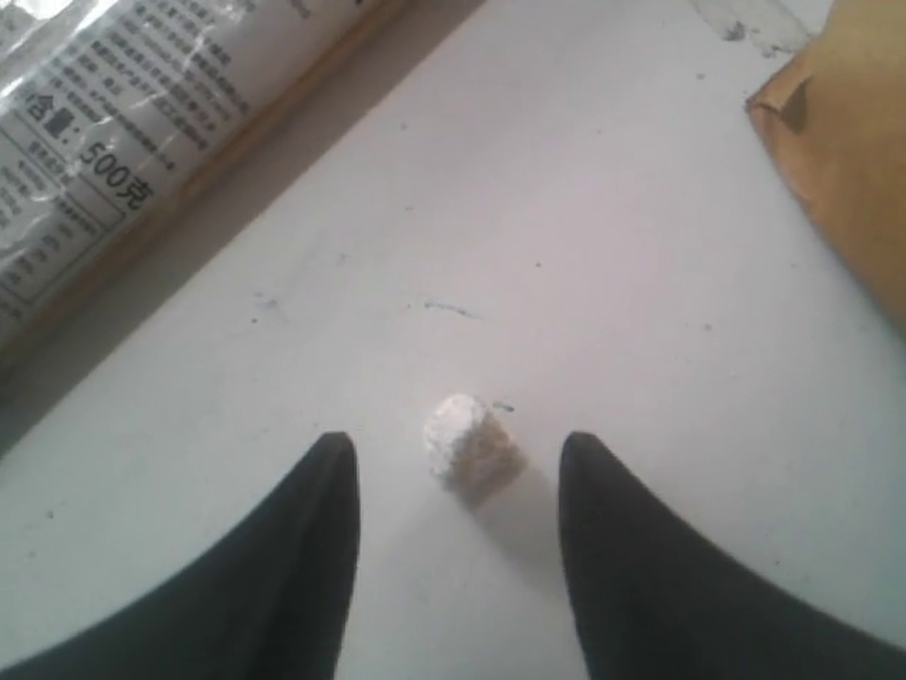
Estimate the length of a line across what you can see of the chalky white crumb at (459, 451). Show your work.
Actual size ≈ 1.8 cm
Edge pixels: (432, 473), (498, 422)
Size in pixels = sqrt((498 - 432)^2 + (473 - 422)^2) = 83 px
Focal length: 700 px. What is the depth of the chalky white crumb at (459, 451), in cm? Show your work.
Distance = focal length * actual size / size in pixels = 700 * 1.8 / 83 = 15.2 cm
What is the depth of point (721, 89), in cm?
18.1
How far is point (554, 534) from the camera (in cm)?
14.7
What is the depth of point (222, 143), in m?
0.164
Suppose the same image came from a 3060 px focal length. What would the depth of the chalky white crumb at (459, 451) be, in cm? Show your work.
Distance = focal length * actual size / size in pixels = 3060 * 1.8 / 83 = 66.4 cm
